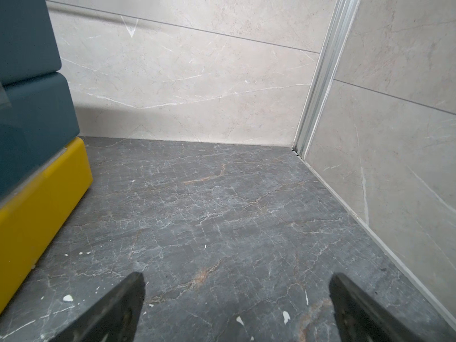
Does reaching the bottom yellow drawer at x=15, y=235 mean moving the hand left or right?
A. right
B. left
B.
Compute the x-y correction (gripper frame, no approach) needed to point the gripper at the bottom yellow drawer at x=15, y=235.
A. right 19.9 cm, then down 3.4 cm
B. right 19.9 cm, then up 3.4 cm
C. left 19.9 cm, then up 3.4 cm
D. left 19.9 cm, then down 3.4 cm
D.
